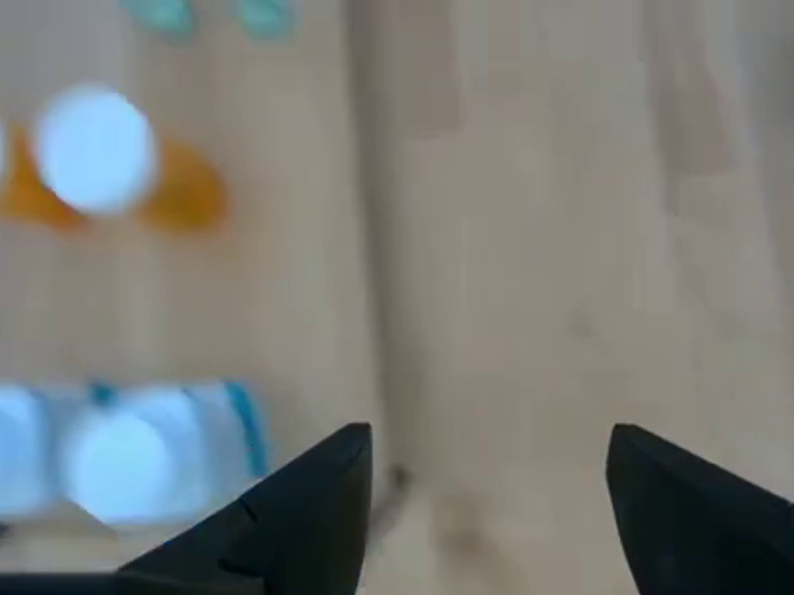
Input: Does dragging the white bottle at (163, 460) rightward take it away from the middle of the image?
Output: no
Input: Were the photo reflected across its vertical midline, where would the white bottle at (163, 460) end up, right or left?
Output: right
